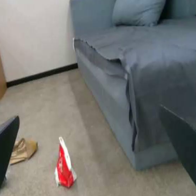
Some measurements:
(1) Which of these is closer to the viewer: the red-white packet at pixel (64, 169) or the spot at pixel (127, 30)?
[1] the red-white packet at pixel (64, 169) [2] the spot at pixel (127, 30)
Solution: 1
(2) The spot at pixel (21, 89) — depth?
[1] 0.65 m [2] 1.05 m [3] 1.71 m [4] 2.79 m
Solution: 3
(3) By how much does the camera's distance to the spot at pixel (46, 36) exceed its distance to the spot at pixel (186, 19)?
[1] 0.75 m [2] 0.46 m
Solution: 1
